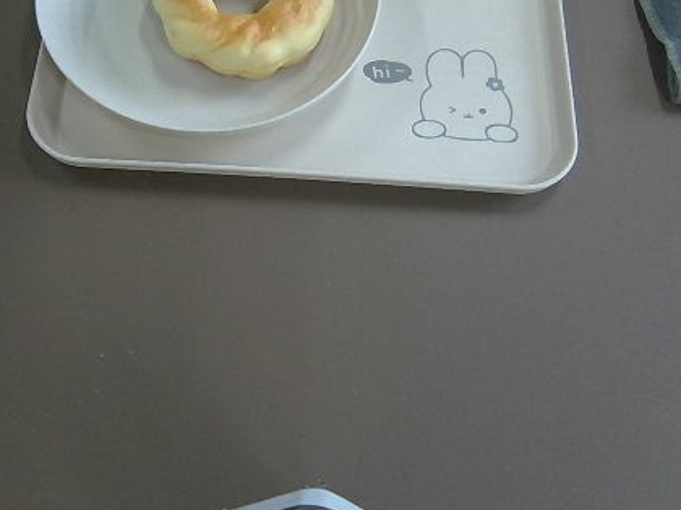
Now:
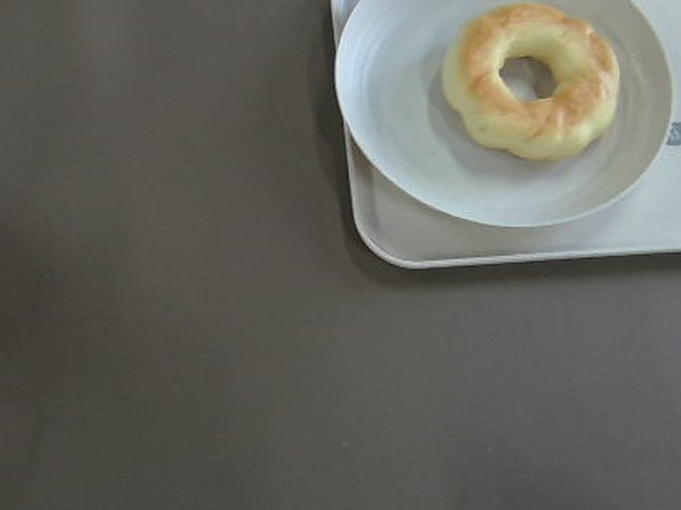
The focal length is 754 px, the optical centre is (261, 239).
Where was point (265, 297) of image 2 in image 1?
out of view
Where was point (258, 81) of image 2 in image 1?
out of view
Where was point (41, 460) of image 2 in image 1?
out of view
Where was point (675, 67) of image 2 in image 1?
[405, 9]
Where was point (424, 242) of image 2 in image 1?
[99, 142]
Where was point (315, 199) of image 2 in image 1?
[2, 89]
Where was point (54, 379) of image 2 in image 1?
out of view
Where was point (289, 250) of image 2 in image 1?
out of view
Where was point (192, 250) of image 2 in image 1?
out of view
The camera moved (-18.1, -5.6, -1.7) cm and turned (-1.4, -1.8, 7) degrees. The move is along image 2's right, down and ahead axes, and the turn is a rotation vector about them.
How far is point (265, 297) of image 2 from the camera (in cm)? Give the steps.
In image 1: out of view, so can't triangulate
Depth by eye ~ 44.1 cm
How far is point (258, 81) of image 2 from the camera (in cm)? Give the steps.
In image 1: out of view, so can't triangulate
Depth by eye ~ 49.5 cm
